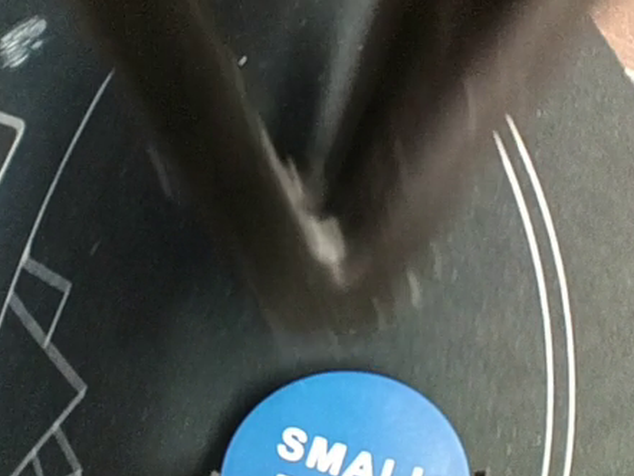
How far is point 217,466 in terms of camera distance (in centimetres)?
9.9

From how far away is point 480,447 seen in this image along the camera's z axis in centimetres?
9.7

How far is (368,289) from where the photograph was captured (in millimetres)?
106

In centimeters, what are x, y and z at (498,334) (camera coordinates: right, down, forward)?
(4.1, 2.2, 10.2)

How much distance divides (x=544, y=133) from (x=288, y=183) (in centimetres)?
6.6

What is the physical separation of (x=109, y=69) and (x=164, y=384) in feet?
0.284

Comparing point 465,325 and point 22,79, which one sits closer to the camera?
point 465,325

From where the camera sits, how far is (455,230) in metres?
0.108

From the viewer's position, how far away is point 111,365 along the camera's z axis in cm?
10.6

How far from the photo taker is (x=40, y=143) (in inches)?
4.73

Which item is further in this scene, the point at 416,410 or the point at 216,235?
the point at 216,235

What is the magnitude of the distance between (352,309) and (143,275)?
0.164ft

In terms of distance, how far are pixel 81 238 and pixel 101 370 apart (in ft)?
0.109

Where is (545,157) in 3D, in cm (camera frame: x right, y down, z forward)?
(5.7, -2.1, 11.1)

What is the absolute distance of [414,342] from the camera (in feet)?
0.338

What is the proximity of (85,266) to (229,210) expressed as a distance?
0.130ft

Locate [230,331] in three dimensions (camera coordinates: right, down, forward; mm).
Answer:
(-19, 21, 106)

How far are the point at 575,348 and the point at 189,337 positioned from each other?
0.090 m

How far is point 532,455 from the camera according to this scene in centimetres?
9.5

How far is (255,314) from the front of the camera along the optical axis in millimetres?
107
